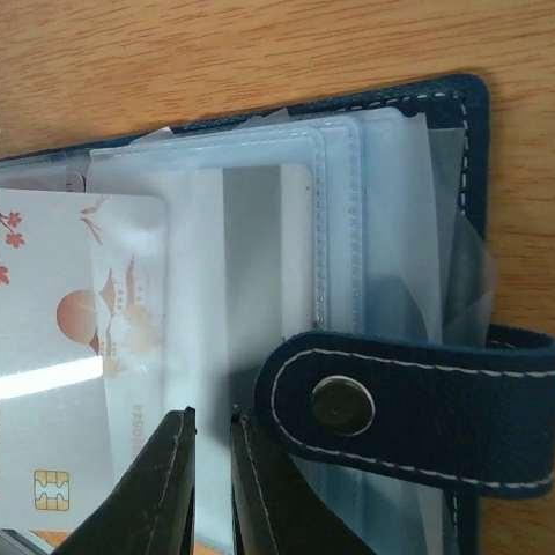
> I'd like the distance from the camera to the white credit card @ x=50, y=347.
10.8 centimeters.
> Is the gripper to the left of the white credit card @ x=50, y=347 in the image?
No.
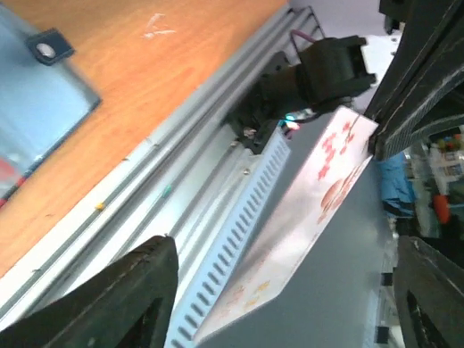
> I'd like the distance from the camera to the white credit card.
11.4 centimeters.
> Is the gripper to the left of the white credit card in the image?
Yes.
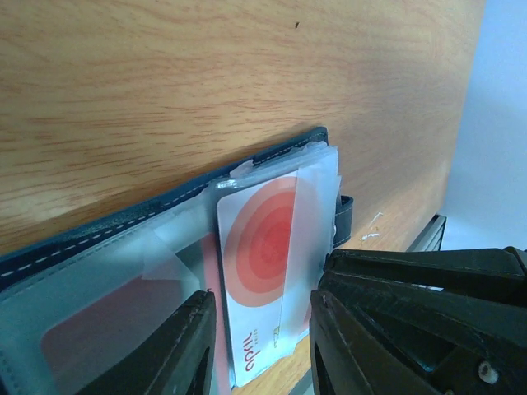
> I'd like the distance from the camera to the card holder @ x=86, y=294.
7.4 centimeters.
> Is the gripper to the left of the card holder @ x=86, y=294 in the image?
No.
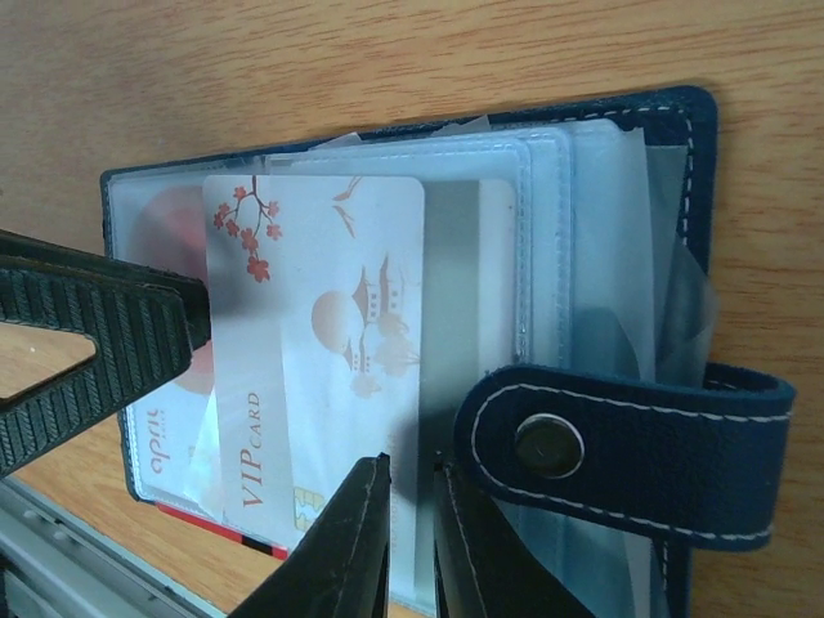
> I'd like the distance from the camera to the white card @ x=316, y=258.
9.9 centimeters.
> Is the gripper to the left of the white card @ x=316, y=258 in the image?
No.
